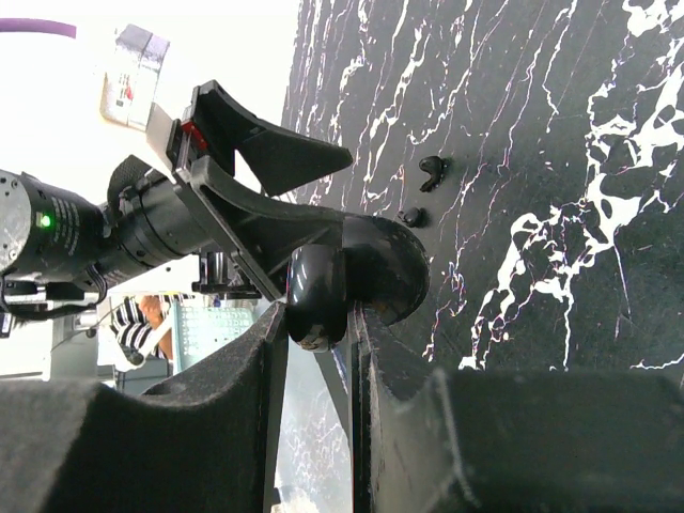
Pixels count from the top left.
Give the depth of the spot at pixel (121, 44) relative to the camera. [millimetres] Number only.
200
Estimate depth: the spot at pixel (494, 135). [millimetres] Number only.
261
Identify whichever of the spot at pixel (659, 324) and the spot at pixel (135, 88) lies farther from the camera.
spot at pixel (135, 88)
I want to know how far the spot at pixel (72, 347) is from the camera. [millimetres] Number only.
939
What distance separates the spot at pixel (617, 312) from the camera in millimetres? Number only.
190
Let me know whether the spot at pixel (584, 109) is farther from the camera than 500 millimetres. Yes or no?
no
